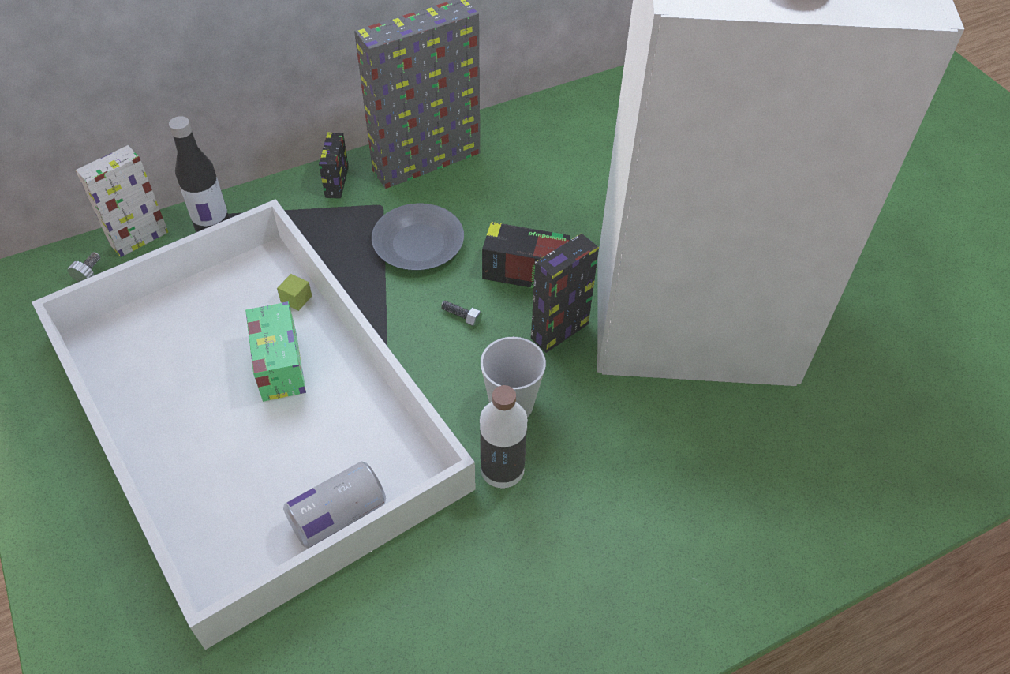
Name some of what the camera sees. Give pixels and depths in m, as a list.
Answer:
- bolt (84, 268): 1.493 m
- can (334, 503): 1.206 m

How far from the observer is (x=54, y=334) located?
1357 millimetres

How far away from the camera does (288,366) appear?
4.359 ft

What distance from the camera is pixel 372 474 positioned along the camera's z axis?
1.230 m

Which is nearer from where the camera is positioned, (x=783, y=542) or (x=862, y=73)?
(x=862, y=73)

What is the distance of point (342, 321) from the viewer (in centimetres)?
147.2

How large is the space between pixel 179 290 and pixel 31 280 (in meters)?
0.248

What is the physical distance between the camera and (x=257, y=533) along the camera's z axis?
4.091 ft

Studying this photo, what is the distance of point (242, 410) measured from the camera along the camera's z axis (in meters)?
1.366

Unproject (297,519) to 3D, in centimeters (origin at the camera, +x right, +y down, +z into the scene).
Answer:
(-26.5, 23.4, 118.9)

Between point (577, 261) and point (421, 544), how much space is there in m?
0.449

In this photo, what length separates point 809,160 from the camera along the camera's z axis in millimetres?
1067

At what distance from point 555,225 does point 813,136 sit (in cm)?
63.0

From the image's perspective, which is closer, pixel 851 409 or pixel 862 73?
pixel 862 73

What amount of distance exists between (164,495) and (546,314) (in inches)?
23.38

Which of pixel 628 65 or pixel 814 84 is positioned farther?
pixel 628 65

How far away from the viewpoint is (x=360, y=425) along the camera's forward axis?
4.440 ft

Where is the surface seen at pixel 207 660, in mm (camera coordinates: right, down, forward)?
(-366, 399, 1145)
